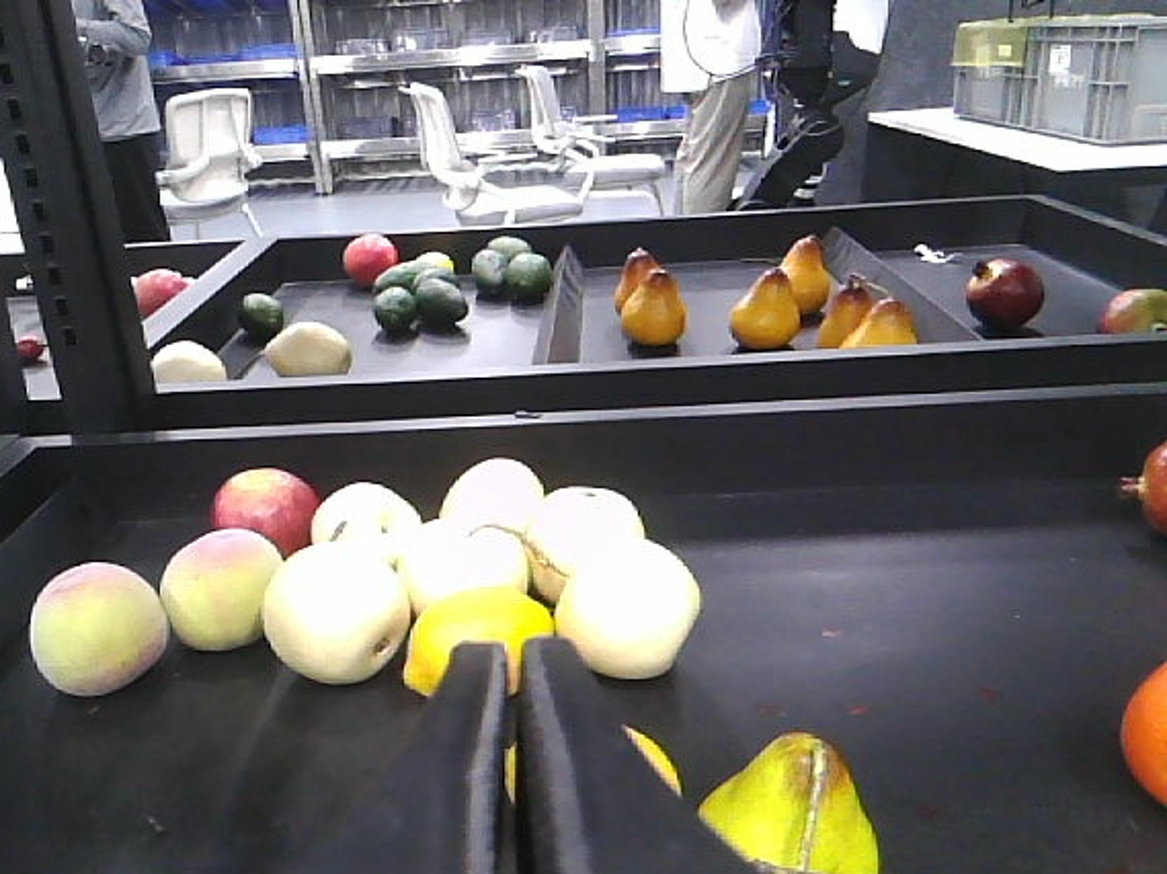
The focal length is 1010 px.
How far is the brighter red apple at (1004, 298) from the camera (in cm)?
109.9
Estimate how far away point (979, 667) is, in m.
0.588
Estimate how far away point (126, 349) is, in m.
0.867
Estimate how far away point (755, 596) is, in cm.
67.7
